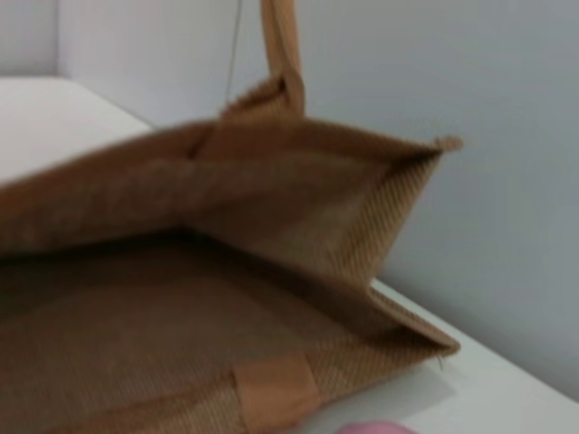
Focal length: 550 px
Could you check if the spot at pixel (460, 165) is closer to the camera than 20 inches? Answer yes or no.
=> Yes.
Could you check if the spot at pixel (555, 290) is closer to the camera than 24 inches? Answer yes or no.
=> Yes.
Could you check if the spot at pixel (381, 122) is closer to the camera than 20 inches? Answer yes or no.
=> Yes.
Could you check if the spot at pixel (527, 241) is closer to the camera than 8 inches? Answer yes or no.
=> No.
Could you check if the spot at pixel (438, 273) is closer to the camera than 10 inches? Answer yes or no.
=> No.
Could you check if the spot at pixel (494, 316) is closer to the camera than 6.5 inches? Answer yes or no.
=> No.
